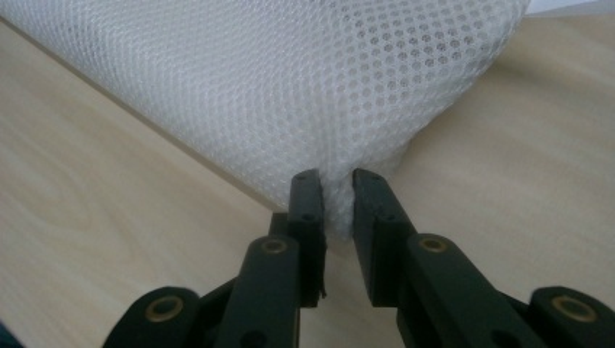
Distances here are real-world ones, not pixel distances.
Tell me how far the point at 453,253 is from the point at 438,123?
0.276 feet

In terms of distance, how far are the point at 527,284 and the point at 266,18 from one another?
0.521 ft

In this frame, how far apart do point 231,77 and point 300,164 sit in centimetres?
5.2

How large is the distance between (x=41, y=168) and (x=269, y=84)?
0.467 feet

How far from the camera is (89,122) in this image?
0.560 feet

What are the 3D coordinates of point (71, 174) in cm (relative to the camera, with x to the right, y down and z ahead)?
(-12.5, 0.1, 16.6)

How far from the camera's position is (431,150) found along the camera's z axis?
13.5 cm

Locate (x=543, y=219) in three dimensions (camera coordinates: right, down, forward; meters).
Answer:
(0.092, 0.018, 0.121)

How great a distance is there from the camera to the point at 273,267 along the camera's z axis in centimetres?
6.2

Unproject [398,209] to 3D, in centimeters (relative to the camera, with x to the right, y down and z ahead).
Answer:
(2.2, 0.9, 7.7)

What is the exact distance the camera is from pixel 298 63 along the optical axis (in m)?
0.123

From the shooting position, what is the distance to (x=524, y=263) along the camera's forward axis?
0.120 m

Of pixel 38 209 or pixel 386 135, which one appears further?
pixel 38 209

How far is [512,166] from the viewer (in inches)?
5.00

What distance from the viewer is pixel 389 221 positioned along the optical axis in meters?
0.072

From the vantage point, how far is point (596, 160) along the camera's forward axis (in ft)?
0.391

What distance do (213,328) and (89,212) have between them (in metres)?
0.136

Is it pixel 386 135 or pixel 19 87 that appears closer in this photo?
pixel 386 135

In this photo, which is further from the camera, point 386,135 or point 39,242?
point 39,242

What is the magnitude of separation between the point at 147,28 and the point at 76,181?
0.288 feet

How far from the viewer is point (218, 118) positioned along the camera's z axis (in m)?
0.139
